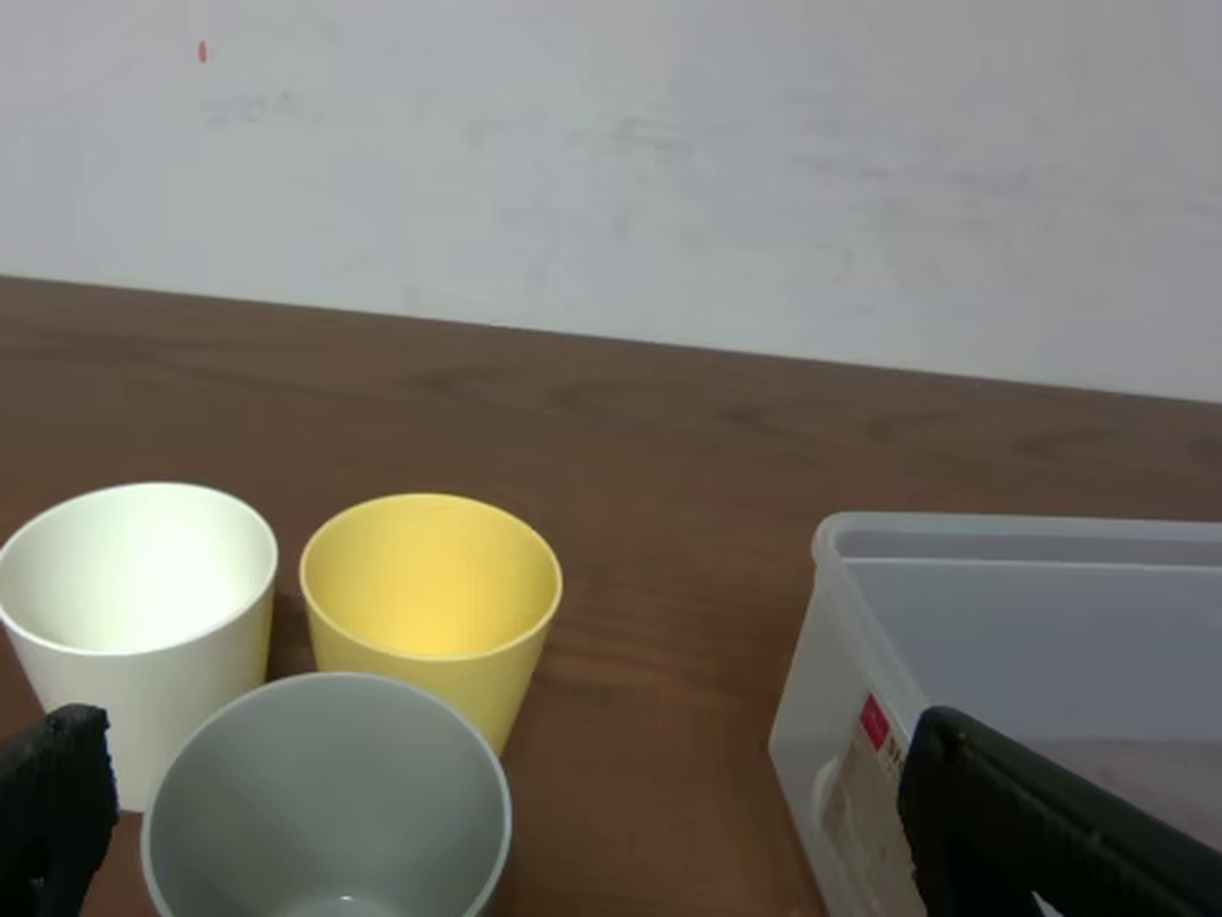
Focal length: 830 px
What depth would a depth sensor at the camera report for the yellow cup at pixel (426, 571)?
288 millimeters, roughly.
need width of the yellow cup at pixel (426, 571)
It's about 78 millimeters across.
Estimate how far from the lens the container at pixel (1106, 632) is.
Depth: 293 millimeters.
